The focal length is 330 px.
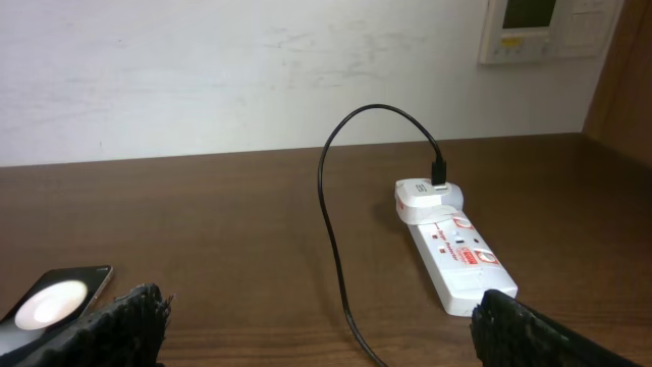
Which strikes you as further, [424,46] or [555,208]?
[424,46]

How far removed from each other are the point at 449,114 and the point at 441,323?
443 mm

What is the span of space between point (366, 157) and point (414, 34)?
221mm

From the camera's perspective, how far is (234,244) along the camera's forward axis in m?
0.39

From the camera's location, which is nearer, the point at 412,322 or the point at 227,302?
the point at 412,322

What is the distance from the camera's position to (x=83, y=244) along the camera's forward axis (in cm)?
40.1

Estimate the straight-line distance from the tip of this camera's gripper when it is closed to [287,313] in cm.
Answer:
22.7

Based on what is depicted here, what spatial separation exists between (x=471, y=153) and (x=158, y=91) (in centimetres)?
56.0

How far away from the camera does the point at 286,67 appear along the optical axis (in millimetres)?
562

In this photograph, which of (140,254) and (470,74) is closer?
(140,254)

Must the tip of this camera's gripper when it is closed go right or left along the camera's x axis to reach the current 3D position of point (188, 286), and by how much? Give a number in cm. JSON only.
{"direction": "left", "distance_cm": 13.6}

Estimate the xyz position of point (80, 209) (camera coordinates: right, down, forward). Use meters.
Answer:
(-0.346, 0.039, 0.469)

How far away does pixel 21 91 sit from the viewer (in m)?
0.55

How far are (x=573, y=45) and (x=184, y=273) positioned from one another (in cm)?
70.9

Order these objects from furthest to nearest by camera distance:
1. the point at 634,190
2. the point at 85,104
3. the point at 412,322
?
the point at 85,104 > the point at 634,190 > the point at 412,322

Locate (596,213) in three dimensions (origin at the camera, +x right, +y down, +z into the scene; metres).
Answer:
(0.354, 0.040, 0.423)

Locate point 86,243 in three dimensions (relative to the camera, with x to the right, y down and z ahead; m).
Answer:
(-0.291, 0.075, 0.403)

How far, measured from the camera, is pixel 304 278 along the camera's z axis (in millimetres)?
339

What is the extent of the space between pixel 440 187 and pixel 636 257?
0.713ft

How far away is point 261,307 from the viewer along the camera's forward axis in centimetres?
31.0

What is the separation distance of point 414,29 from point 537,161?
30.6 cm

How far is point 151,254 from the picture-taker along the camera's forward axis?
379mm

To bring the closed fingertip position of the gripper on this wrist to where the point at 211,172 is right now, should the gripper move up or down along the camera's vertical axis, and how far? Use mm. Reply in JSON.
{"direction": "up", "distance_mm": 51}

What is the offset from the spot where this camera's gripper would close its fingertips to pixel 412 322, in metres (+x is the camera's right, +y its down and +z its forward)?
(0.079, 0.089, 0.196)

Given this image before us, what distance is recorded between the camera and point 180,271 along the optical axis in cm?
35.4

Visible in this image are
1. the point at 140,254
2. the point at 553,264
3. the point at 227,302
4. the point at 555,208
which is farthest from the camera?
the point at 555,208

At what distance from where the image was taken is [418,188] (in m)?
0.38
